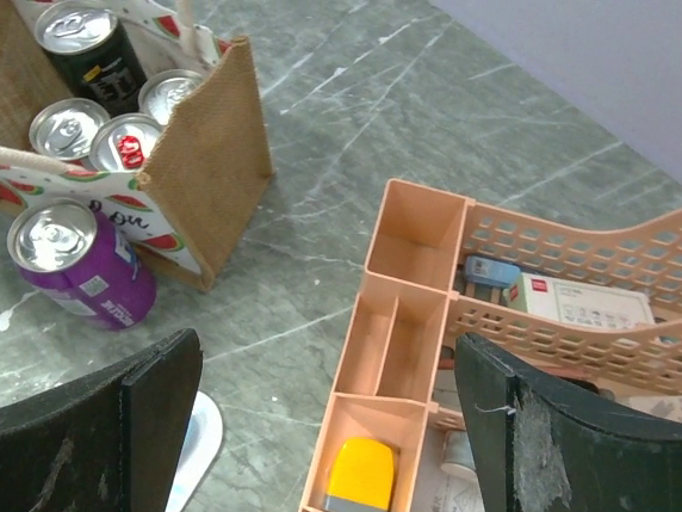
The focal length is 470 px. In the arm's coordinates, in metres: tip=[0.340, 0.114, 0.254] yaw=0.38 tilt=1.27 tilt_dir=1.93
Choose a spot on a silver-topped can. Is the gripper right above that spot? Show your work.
Silver-topped can: at (171, 86)
Going straight down, the gripper lands at: (321, 421)
Error right in the image ≈ -0.119 m
Error up in the image ≈ 0.227 m
Image right, in the arm's axes = (cos(yaw), sin(yaw)) = (cos(0.38), sin(0.38)) = (0.929, 0.371)
Image up, in the arm's axes = (-sin(yaw), cos(yaw)) = (-0.371, 0.929)
Move = error right × image right + error up × image up = -0.119 × (0.929, 0.371) + 0.227 × (-0.371, 0.929) = (-0.195, 0.167) m
Goal = tip + move = (0.340, 0.114) + (-0.195, 0.167) = (0.145, 0.281) m
Length of the move = √((-0.195)² + 0.167²) = 0.257 m
Lined up (within 0.02 m)? 0.257 ≥ 0.02, so no
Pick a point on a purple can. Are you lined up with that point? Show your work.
Purple can: at (69, 251)
Going straight down, the gripper lands at: (321, 421)
Error right in the image ≈ -0.163 m
Error up in the image ≈ 0.090 m
Image right, in the arm's axes = (cos(yaw), sin(yaw)) = (cos(0.38), sin(0.38)) = (0.929, 0.371)
Image up, in the arm's axes = (-sin(yaw), cos(yaw)) = (-0.371, 0.929)
Move = error right × image right + error up × image up = -0.163 × (0.929, 0.371) + 0.090 × (-0.371, 0.929) = (-0.185, 0.023) m
Goal = tip + move = (0.340, 0.114) + (-0.185, 0.023) = (0.155, 0.137) m
Length of the move = √((-0.185)² + 0.023²) = 0.186 m
Lined up (within 0.02 m)? 0.186 ≥ 0.02, so no
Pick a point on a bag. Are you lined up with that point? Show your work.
Bag: at (184, 209)
Going straight down, the gripper lands at: (321, 421)
Error right in the image ≈ -0.100 m
Error up in the image ≈ 0.132 m
Image right, in the arm's axes = (cos(yaw), sin(yaw)) = (cos(0.38), sin(0.38)) = (0.929, 0.371)
Image up, in the arm's axes = (-sin(yaw), cos(yaw)) = (-0.371, 0.929)
Move = error right × image right + error up × image up = -0.100 × (0.929, 0.371) + 0.132 × (-0.371, 0.929) = (-0.142, 0.086) m
Goal = tip + move = (0.340, 0.114) + (-0.142, 0.086) = (0.198, 0.200) m
Length of the move = √((-0.142)² + 0.086²) = 0.166 m
Lined up (within 0.02 m)? 0.166 ≥ 0.02, so no
